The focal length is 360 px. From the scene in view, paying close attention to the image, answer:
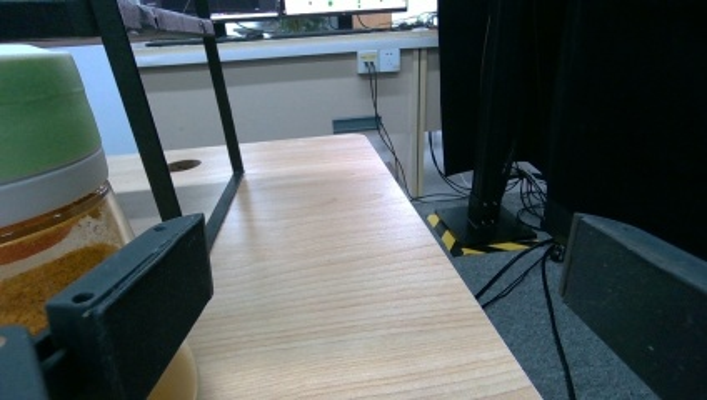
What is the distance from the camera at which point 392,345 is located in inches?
6.11

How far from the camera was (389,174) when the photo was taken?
0.365 meters

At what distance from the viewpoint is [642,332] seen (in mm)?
68

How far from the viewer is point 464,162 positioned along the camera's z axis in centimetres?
125.8

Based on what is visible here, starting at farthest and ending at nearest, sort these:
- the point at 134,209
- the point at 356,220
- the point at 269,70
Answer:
1. the point at 269,70
2. the point at 134,209
3. the point at 356,220

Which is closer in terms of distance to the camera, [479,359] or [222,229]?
[479,359]

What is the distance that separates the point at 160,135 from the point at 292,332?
1381mm

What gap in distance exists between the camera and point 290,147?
0.495 m

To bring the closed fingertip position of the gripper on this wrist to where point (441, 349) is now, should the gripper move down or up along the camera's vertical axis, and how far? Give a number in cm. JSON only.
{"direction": "down", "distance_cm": 5.6}

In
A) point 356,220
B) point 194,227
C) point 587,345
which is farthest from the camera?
point 587,345

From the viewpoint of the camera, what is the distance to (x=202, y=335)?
171mm

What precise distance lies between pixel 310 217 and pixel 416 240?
8.9 centimetres

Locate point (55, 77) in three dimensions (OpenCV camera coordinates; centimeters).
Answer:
(-6.5, -2.7, 7.9)

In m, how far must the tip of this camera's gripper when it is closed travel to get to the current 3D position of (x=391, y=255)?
0.115

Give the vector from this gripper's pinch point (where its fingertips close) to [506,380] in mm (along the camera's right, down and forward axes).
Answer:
(48, 61, 22)

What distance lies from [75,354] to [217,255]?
0.655 ft

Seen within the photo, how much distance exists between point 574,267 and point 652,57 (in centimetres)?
103.8

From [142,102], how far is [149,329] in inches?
5.31

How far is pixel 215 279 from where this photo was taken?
0.708 feet

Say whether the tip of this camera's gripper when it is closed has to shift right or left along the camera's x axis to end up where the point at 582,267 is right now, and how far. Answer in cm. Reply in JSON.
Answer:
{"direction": "right", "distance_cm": 4.4}

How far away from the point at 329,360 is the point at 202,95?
1.333 meters

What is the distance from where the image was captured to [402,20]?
1.498 meters

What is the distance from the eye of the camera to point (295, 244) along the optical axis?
0.247 m

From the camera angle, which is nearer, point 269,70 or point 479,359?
point 479,359

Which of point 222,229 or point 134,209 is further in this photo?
point 134,209

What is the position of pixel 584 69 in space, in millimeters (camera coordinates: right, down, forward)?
(622, -351, 966)

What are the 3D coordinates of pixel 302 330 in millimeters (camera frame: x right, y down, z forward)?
(-23, 61, 169)
